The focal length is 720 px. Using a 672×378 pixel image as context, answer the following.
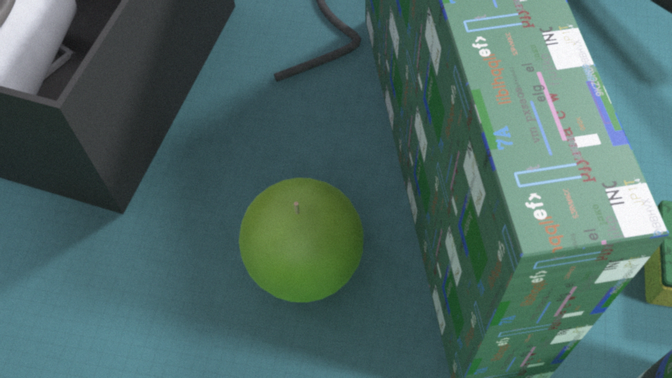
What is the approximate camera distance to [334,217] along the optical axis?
409 mm

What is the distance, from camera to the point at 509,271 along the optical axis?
26.7 centimetres

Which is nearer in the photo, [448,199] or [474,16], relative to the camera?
[474,16]

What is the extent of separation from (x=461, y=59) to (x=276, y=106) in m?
0.25

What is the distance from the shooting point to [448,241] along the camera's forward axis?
0.37m

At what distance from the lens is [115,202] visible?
1.550 ft

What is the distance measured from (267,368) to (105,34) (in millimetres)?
217

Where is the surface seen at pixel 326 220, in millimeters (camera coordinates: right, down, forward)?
(-5, 18, 405)

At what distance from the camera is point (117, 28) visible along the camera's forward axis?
418mm

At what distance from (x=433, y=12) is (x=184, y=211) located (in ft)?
0.78

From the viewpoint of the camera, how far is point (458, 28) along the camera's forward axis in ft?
0.99

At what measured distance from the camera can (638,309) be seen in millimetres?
443

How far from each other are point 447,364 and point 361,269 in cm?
8.0

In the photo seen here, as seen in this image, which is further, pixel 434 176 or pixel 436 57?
pixel 434 176

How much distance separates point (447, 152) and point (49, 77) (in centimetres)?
34.5

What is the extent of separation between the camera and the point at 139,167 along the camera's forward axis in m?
0.49

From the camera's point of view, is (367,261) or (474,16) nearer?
(474,16)

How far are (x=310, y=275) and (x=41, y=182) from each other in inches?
8.25

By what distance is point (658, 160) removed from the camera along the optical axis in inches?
19.55

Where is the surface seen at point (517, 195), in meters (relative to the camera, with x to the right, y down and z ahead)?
(0.066, 0.002, 0.261)

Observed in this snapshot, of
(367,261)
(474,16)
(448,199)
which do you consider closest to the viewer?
(474,16)

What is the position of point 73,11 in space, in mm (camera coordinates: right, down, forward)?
(-194, -132, 533)

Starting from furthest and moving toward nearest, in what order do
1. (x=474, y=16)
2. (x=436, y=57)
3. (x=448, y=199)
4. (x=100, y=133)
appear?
1. (x=100, y=133)
2. (x=448, y=199)
3. (x=436, y=57)
4. (x=474, y=16)
